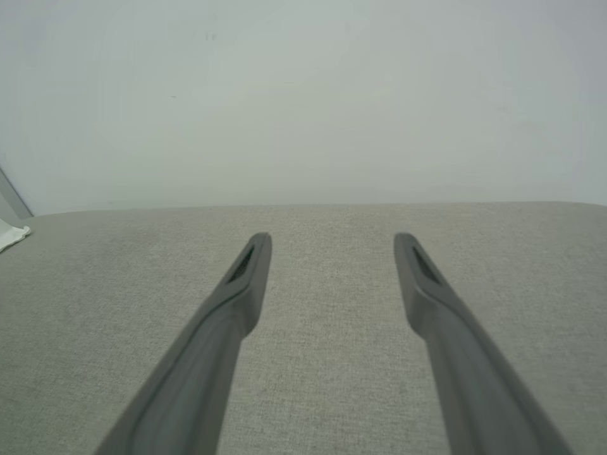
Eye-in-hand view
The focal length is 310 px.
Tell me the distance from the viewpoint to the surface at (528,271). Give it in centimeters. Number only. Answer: 29.9
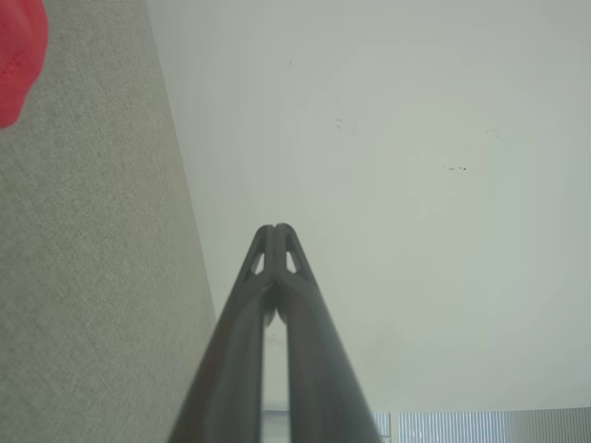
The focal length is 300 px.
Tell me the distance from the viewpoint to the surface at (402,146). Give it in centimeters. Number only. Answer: 59.3
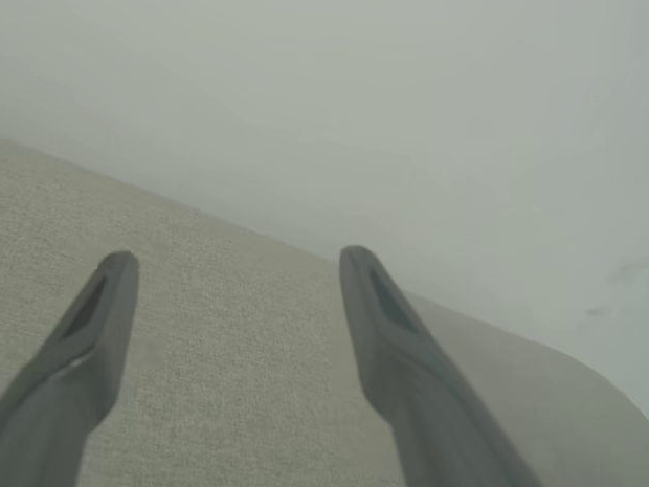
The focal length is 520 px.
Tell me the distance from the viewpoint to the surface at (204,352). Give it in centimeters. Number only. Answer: 30.6
